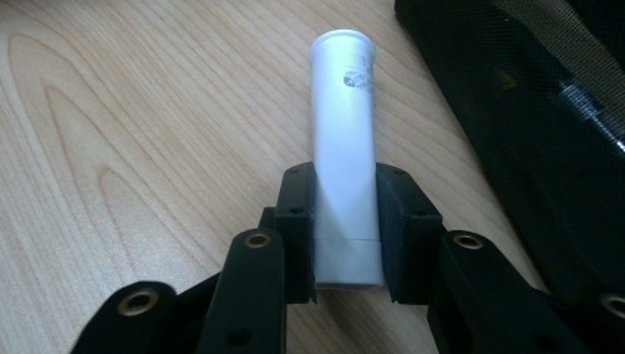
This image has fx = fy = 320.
the white tube at (342, 148) grasp width (cm):
2
lens-to-wooden table at (111, 111) distance (cm):
13
